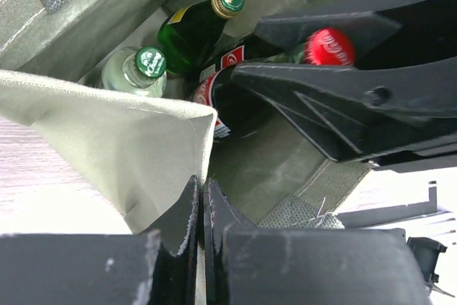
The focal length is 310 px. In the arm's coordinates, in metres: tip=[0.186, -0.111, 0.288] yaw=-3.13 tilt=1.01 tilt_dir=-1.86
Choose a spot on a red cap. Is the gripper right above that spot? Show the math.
Red cap: at (329, 47)
Going straight down, the gripper lands at: (121, 174)
Offset right in the picture ≈ 0.052 m
Offset up in the picture ≈ 0.066 m
Picture right, in the arm's axes = (cos(yaw), sin(yaw)) = (cos(-3.13), sin(-3.13)) = (-1.000, -0.012)
Picture up, in the arm's axes = (-sin(yaw), cos(yaw)) = (0.012, -1.000)
Move = offset right × picture right + offset up × picture up = 0.052 × (-1.000, -0.012) + 0.066 × (0.012, -1.000) = (-0.051, -0.067) m
New position = tip + move = (0.186, -0.111) + (-0.051, -0.067) = (0.135, -0.178) m
Distance to move = √((-0.051)² + (-0.067)²) = 0.084 m
Lined up (within 0.02 m)? 0.084 ≥ 0.02, so no
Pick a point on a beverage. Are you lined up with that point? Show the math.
Beverage: at (134, 70)
Going straight down, the gripper lands at: (121, 174)
Offset right in the picture ≈ -0.010 m, after correcting for the viewing angle (in raw pixels, the point is right of the landing spot)
Offset up in the picture ≈ 0.089 m
Picture right, in the arm's axes = (cos(yaw), sin(yaw)) = (cos(-3.13), sin(-3.13)) = (-1.000, -0.012)
Picture up, in the arm's axes = (-sin(yaw), cos(yaw)) = (0.012, -1.000)
Move = offset right × picture right + offset up × picture up = -0.010 × (-1.000, -0.012) + 0.089 × (0.012, -1.000) = (0.011, -0.089) m
New position = tip + move = (0.186, -0.111) + (0.011, -0.089) = (0.197, -0.200) m
Distance to move = √(0.011² + (-0.089)²) = 0.090 m
Lined up (within 0.02 m)? 0.090 ≥ 0.02, so no
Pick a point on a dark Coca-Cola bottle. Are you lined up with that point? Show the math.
Dark Coca-Cola bottle: at (243, 111)
Going straight down, the gripper lands at: (121, 174)
Offset right in the picture ≈ 0.074 m
Offset up in the picture ≈ 0.055 m
Picture right, in the arm's axes = (cos(yaw), sin(yaw)) = (cos(-3.13), sin(-3.13)) = (-1.000, -0.012)
Picture up, in the arm's axes = (-sin(yaw), cos(yaw)) = (0.012, -1.000)
Move = offset right × picture right + offset up × picture up = 0.074 × (-1.000, -0.012) + 0.055 × (0.012, -1.000) = (-0.073, -0.056) m
New position = tip + move = (0.186, -0.111) + (-0.073, -0.056) = (0.113, -0.167) m
Distance to move = √((-0.073)² + (-0.056)²) = 0.092 m
Lined up (within 0.02 m)? 0.092 ≥ 0.02, so no
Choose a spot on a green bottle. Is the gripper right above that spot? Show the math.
Green bottle: at (190, 33)
Going straight down, the gripper lands at: (121, 174)
Offset right in the picture ≈ 0.054 m
Offset up in the picture ≈ 0.146 m
Picture right, in the arm's axes = (cos(yaw), sin(yaw)) = (cos(-3.13), sin(-3.13)) = (-1.000, -0.012)
Picture up, in the arm's axes = (-sin(yaw), cos(yaw)) = (0.012, -1.000)
Move = offset right × picture right + offset up × picture up = 0.054 × (-1.000, -0.012) + 0.146 × (0.012, -1.000) = (-0.052, -0.147) m
New position = tip + move = (0.186, -0.111) + (-0.052, -0.147) = (0.134, -0.258) m
Distance to move = √((-0.052)² + (-0.147)²) = 0.156 m
Lined up (within 0.02 m)? 0.156 ≥ 0.02, so no
